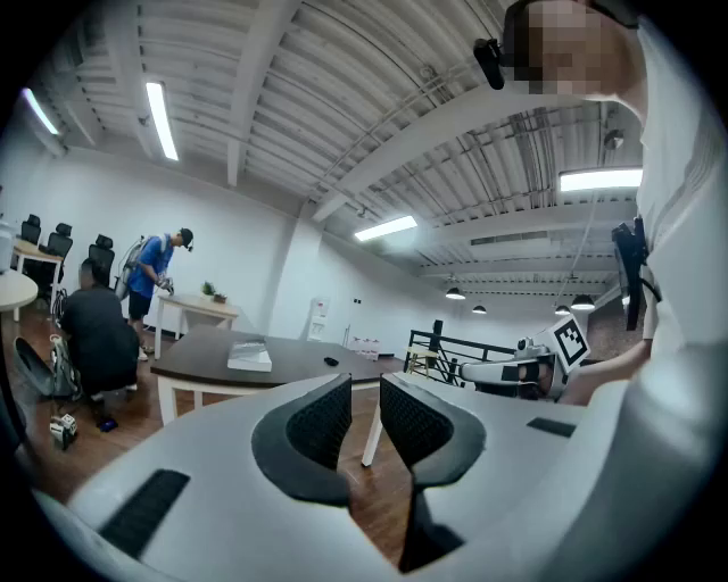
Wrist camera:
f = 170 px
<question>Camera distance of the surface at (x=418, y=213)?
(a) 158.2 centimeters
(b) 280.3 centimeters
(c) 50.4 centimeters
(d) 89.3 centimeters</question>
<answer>b</answer>
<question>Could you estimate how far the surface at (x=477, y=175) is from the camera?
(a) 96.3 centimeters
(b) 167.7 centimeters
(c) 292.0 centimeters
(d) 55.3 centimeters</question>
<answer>b</answer>
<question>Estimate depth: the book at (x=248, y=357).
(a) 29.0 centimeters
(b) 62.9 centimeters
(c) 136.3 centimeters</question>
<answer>b</answer>
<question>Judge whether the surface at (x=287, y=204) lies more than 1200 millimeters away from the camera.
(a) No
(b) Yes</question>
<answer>b</answer>
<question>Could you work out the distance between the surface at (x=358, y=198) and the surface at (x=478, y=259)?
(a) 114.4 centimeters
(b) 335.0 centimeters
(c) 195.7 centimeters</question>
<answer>b</answer>
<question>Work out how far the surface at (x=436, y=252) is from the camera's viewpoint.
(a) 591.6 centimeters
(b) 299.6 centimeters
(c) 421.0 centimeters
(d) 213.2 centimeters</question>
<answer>c</answer>
